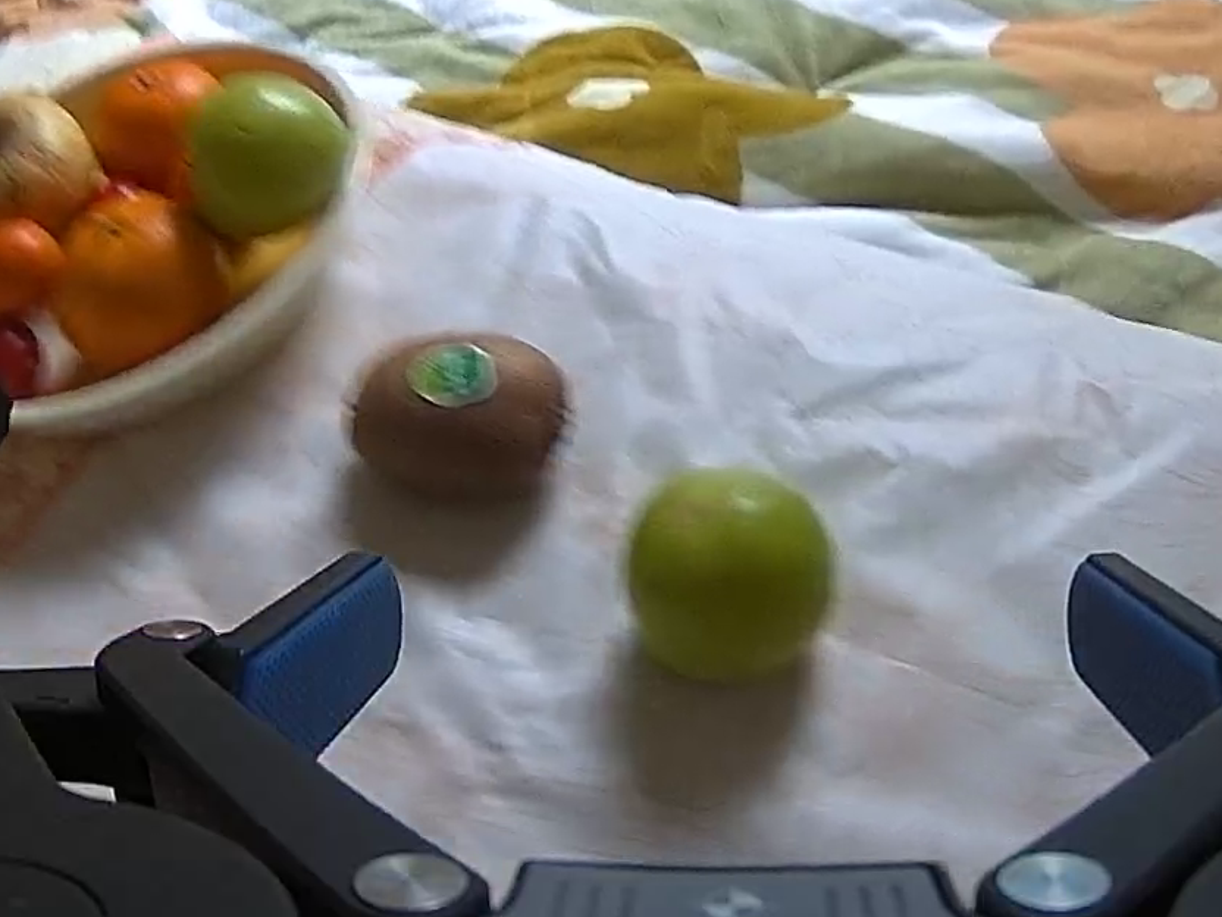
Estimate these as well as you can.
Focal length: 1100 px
Prompt: Say the depth of the green fruit near column 726, row 572.
Response: Approx. 9.7 inches

Prompt: How about the green fruit near column 726, row 572, does it exceed 4 inches across?
Response: No

